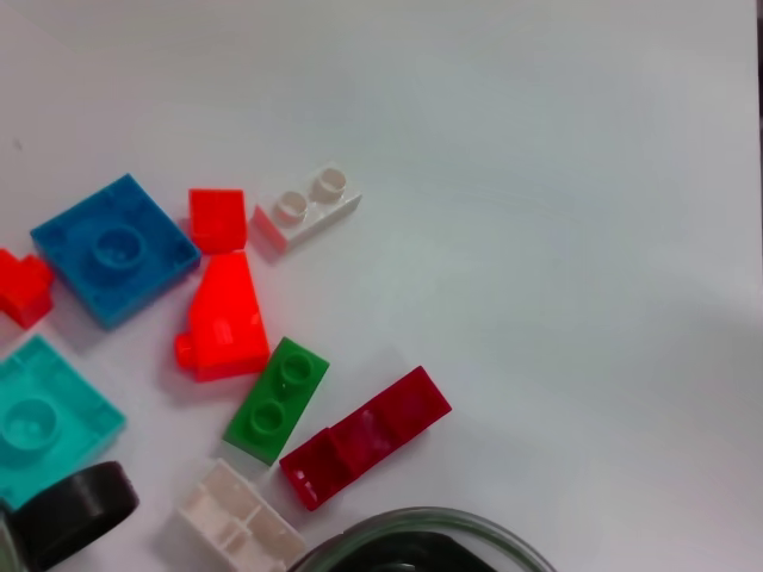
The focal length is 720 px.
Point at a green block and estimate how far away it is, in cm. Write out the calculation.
Location: (278, 399)
Opposite edges: (246, 452), (306, 349)
Size in the image = √((306 − 246)² + (452 − 349)²) = 119 px
Physical size ≈ 3.1 cm
Distance from the camera = focal length × physical size ÷ size in the image = 720 × 3.1 ÷ 119 = 18.8 cm
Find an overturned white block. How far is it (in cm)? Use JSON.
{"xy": [237, 517], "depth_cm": 18.1}
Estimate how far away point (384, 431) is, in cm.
19.9
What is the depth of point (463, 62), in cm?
27.4
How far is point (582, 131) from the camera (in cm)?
27.7
